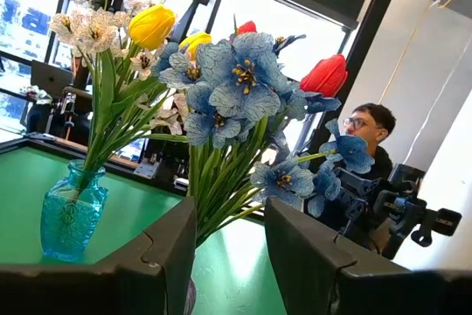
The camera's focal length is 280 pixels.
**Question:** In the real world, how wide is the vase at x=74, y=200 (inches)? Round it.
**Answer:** 3 inches

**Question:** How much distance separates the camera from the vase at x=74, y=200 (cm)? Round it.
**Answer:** 34 centimetres

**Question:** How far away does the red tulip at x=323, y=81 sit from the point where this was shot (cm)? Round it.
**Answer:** 23 centimetres

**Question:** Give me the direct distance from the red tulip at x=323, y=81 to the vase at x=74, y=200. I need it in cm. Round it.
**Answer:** 30 centimetres

